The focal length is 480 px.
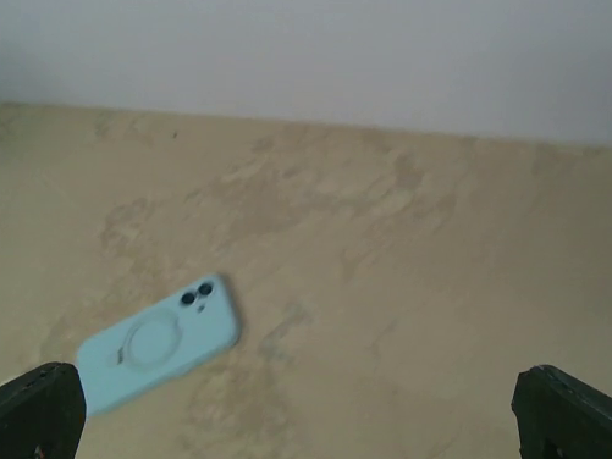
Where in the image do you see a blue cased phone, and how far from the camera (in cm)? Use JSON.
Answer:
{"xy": [158, 338], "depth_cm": 41.9}

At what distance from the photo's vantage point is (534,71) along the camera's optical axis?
39.6cm

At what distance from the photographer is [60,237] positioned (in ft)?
1.836

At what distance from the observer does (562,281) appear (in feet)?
1.191

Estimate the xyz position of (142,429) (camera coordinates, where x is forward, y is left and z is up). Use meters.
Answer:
(0.385, 0.133, -0.162)

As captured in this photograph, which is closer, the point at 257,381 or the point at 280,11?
the point at 257,381

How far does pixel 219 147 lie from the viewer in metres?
0.576

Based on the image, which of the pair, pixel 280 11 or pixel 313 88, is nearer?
pixel 280 11

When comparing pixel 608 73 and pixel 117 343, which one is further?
pixel 117 343

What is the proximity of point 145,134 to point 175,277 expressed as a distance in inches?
10.05

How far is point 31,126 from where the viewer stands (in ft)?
2.445

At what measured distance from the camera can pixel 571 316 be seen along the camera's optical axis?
346 millimetres

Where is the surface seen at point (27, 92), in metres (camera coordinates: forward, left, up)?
(0.771, 0.460, 0.227)

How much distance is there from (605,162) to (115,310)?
47.0cm

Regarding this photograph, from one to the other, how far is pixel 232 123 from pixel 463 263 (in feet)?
1.113

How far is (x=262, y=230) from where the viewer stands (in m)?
0.477

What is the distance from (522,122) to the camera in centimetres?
44.1

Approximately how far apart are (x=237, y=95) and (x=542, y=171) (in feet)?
1.131
